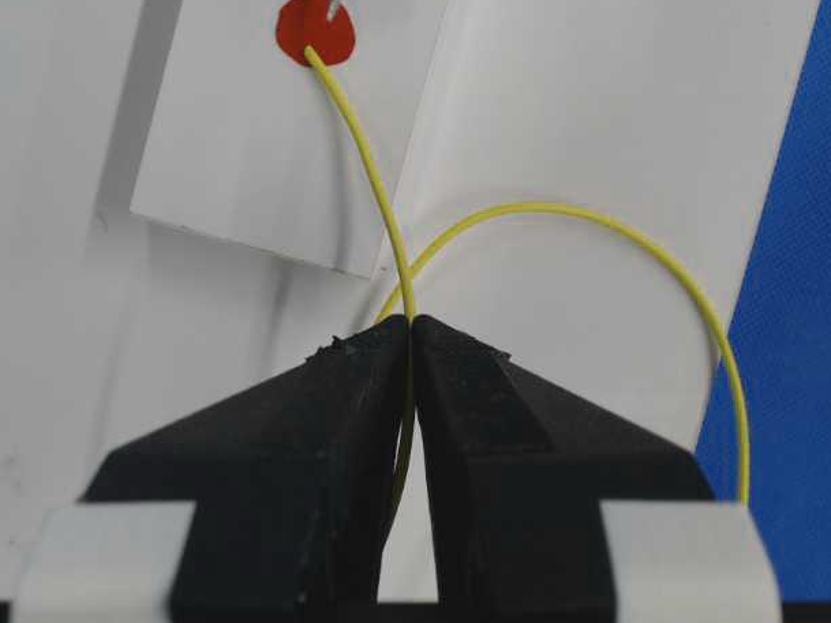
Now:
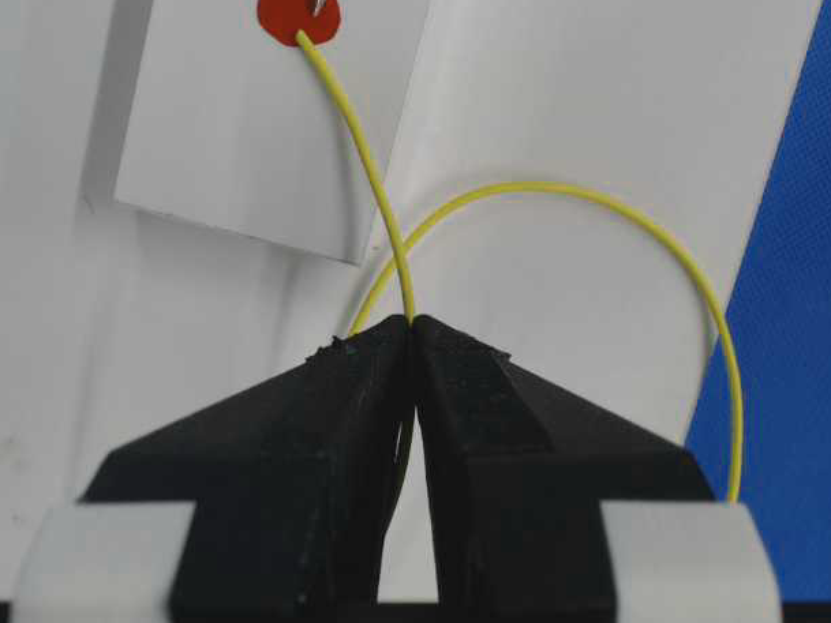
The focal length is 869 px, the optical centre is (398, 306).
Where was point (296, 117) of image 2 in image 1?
[310, 133]
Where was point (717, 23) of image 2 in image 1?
[711, 54]
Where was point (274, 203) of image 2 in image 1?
[287, 216]
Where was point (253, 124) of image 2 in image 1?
[267, 139]
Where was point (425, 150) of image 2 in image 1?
[432, 172]
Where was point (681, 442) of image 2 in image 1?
hidden
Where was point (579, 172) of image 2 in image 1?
[582, 194]
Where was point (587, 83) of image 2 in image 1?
[589, 109]
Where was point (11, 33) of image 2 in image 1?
[33, 55]
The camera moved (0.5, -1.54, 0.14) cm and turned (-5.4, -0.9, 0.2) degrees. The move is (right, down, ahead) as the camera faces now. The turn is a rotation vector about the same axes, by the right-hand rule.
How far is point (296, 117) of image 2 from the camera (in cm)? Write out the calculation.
Match in image 1: (310, 133)
Lens distortion: small
With the camera's turn undone = (310, 133) rotated by (5.4, 0.9, -0.2) degrees = (321, 47)
Disparity in y = 47 - 117 = -70 px
Pixels from centre = 47 - 306 = -259 px
Depth = (focal length · move down - pixels from centre · move ahead) / disparity = (869 · (-1.54) - (-259) · 0.14) / (-70) = (-1338.26 - (-36.26)) / (-70) = -1302 / (-70) = 18.6 cm
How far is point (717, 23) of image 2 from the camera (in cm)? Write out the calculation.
Match in image 1: (711, 54)
Lens distortion: small
With the camera's turn undone = (711, 54) rotated by (5.4, 0.9, -0.2) degrees = (736, -41)
Disparity in y = -41 - 23 = -64 px
Pixels from centre = -41 - 306 = -347 px
Depth = (focal length · move down - pixels from centre · move ahead) / disparity = (869 · (-1.54) - (-347) · 0.14) / (-64) = (-1338.26 - (-48.58)) / (-64) = -1289.68 / (-64) = 20.2 cm
